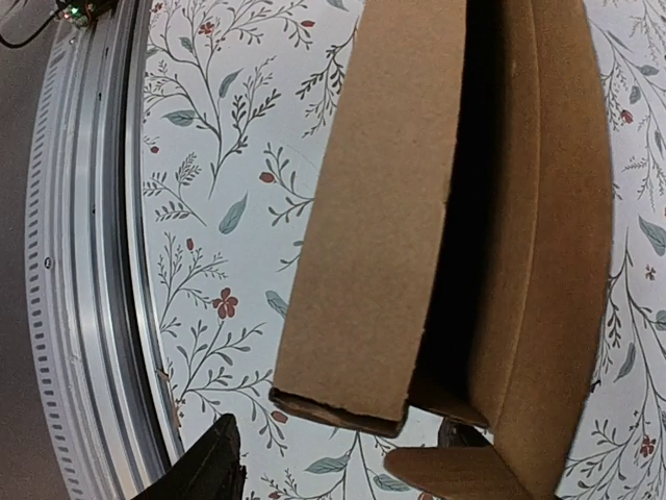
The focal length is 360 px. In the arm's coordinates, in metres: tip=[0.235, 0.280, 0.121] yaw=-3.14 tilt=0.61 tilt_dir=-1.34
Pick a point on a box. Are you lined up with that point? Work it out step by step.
Box: pixel (364, 348)
Going straight down, the gripper lands at: (367, 366)
Error right in the picture ≈ 0.010 m
Error up in the picture ≈ 0.028 m
Picture right, in the arm's axes = (cos(yaw), sin(yaw)) = (cos(-3.14), sin(-3.14)) = (-1.000, -0.002)
Picture up, in the arm's axes = (-sin(yaw), cos(yaw)) = (0.002, -1.000)
Move = error right · picture right + error up · picture up = 0.010 · (-1.000, -0.002) + 0.028 · (0.002, -1.000) = (-0.010, -0.028) m
Goal = tip + move = (0.235, 0.280) + (-0.010, -0.028) = (0.225, 0.252) m
Distance to move = √((-0.010)² + (-0.028)²) = 0.030 m
Lined up (within 0.02 m)? 0.030 ≥ 0.02, so no
